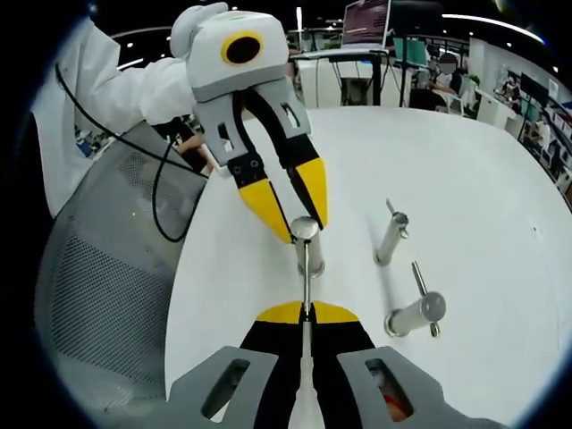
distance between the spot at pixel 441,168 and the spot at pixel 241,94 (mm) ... 320
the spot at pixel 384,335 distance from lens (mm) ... 127
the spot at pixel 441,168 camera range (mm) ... 249
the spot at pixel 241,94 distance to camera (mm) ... 131
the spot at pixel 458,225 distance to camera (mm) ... 178
